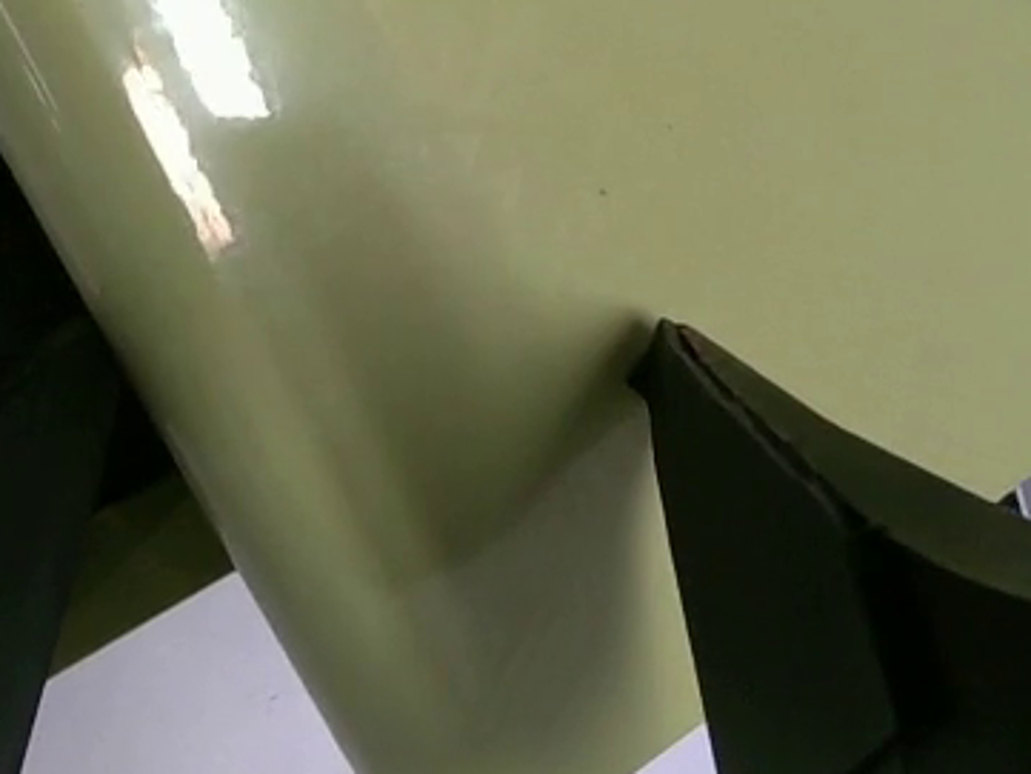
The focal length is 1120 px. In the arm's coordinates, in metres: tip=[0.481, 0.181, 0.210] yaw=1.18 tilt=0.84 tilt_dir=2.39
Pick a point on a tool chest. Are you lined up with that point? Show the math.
Tool chest: pixel (455, 35)
Spot straight below the gripper: (379, 347)
Gap right in the image: about 0.005 m
Gap up in the image: about 0.041 m
Image right, in the arm's axes = (cos(yaw), sin(yaw)) = (cos(1.18), sin(1.18)) = (0.381, 0.925)
Image up, in the arm's axes = (-sin(yaw), cos(yaw)) = (-0.925, 0.381)
Move = gap right * image right + gap up * image up = 0.005 * (0.381, 0.925) + 0.041 * (-0.925, 0.381) = (-0.036, 0.020) m
New position = tip + move = (0.481, 0.181) + (-0.036, 0.020) = (0.445, 0.201) m
Distance to move = sqrt((-0.036)^2 + 0.020^2) = 0.041 m
Lined up (within 0.02 m)? 0.041 >= 0.02, so no
